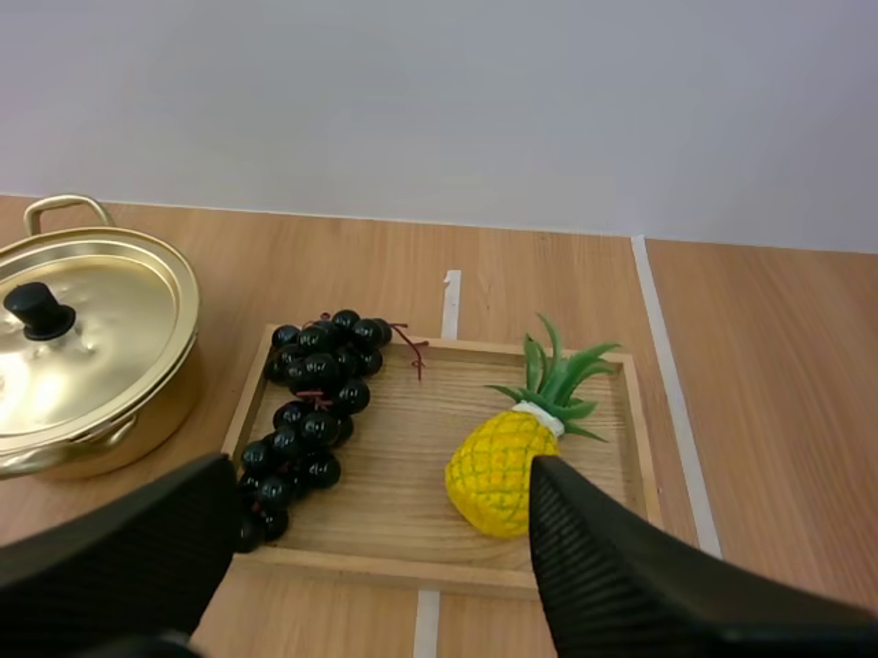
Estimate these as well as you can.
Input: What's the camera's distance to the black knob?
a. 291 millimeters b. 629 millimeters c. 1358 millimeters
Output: a
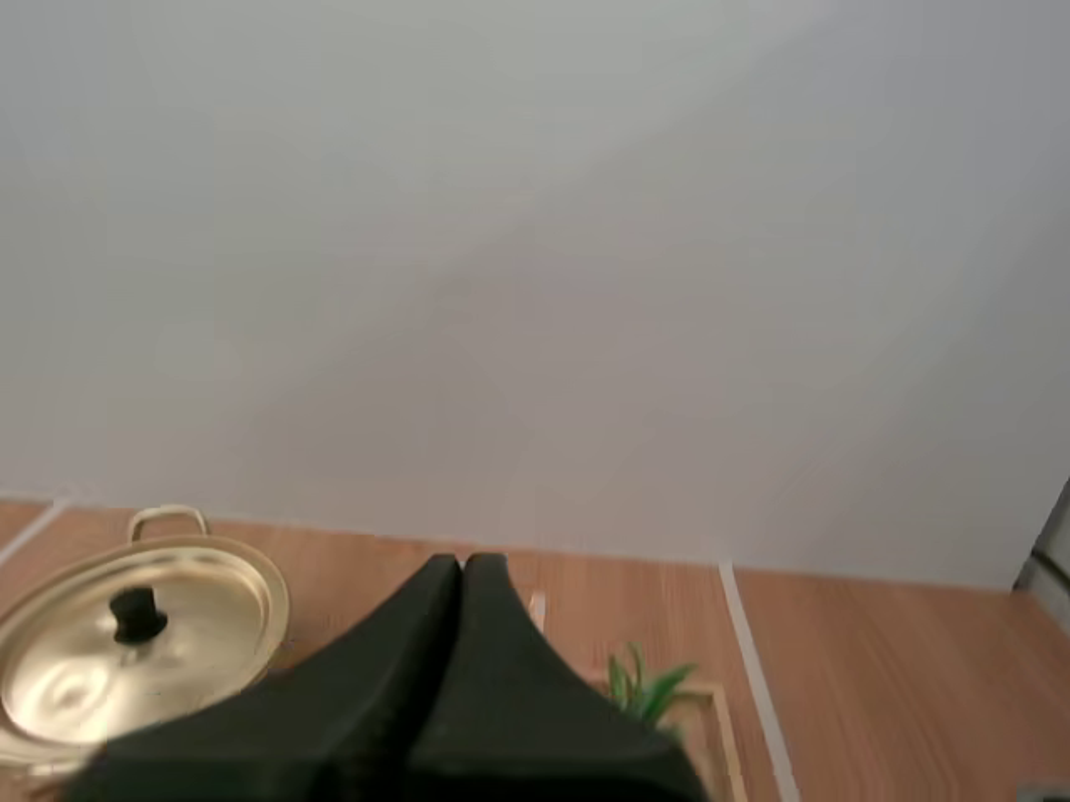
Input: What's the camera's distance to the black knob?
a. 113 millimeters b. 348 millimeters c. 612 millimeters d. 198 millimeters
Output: b
